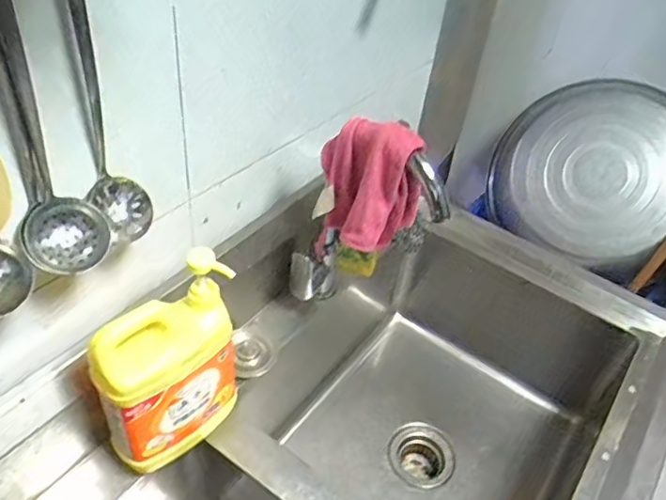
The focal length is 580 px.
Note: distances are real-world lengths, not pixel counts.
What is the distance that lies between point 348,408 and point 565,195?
1017 millimetres

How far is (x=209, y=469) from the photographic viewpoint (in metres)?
0.77

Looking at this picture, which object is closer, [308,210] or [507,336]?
[308,210]

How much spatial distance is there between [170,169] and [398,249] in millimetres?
534

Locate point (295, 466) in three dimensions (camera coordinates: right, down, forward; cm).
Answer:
(-4.5, 26.0, 70.2)

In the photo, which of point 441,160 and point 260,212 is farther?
point 441,160

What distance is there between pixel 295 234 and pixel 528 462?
23.52 inches

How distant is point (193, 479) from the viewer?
2.586 ft

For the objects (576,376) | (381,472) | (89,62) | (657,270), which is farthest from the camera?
(657,270)

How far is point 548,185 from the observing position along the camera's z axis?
1728mm

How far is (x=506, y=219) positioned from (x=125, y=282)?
152.0 cm

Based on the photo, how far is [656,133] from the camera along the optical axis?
1560 millimetres

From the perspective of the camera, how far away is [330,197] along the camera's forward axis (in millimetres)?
732

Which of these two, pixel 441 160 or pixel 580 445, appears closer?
pixel 580 445

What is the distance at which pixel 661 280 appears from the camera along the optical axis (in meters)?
2.17

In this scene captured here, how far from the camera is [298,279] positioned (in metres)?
0.81

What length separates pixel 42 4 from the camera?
45.6 centimetres

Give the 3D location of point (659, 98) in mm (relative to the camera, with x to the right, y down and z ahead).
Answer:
(911, -423, 1628)

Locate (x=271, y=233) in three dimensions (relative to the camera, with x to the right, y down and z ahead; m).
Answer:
(-0.086, -0.023, 0.825)

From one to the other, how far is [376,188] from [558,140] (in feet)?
3.83

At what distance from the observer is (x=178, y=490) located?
2.652 ft

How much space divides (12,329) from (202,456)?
1.000ft

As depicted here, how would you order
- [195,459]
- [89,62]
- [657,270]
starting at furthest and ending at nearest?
[657,270] > [195,459] > [89,62]
